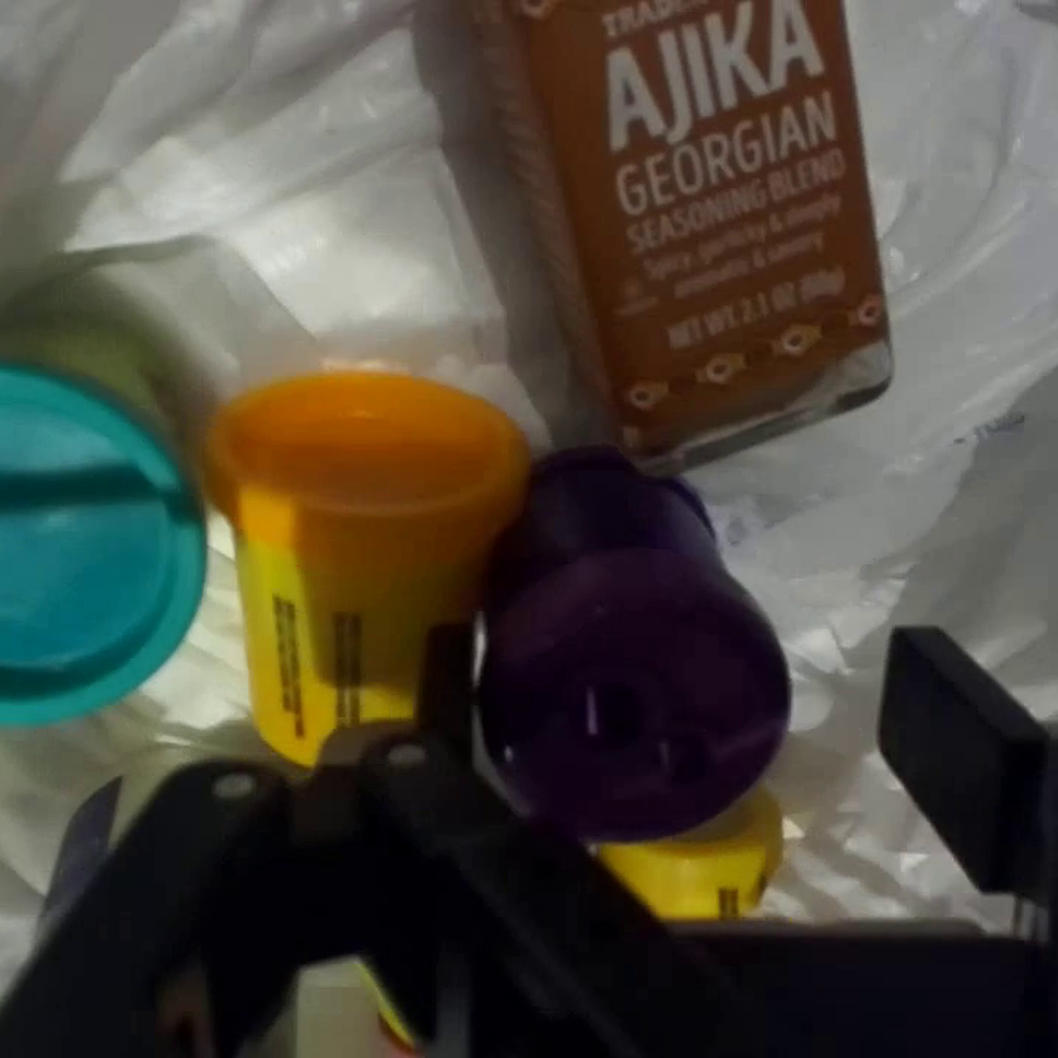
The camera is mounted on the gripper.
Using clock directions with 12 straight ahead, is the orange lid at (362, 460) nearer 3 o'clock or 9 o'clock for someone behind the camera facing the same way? 9 o'clock
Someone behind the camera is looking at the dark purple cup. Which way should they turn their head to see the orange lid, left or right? left
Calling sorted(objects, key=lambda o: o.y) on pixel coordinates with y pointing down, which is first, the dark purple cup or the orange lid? the orange lid
